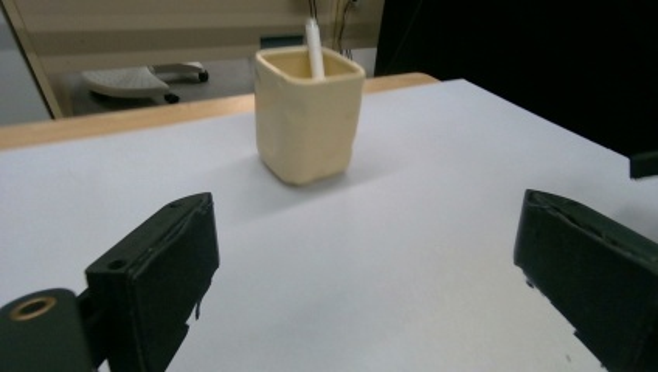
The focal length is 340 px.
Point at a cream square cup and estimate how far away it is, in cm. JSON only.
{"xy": [308, 107], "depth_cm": 27.5}
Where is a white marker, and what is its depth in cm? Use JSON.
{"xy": [311, 25], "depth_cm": 31.1}
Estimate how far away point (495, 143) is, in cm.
45.7
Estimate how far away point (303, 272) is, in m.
0.255
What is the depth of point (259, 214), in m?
0.298
